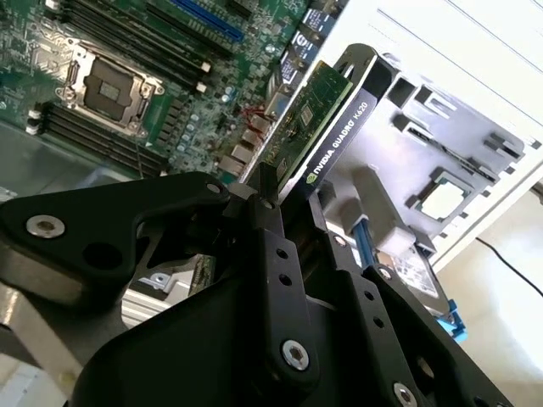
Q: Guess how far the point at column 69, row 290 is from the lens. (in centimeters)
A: About 6.2 cm
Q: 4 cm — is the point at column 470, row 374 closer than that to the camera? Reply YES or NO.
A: NO
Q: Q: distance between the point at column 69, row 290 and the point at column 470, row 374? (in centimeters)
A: About 9.2 cm
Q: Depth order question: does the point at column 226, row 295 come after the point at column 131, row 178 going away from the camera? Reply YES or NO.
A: NO
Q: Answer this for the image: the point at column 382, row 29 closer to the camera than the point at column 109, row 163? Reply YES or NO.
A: YES
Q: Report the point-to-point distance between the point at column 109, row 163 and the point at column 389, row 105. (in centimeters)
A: About 33.5 cm
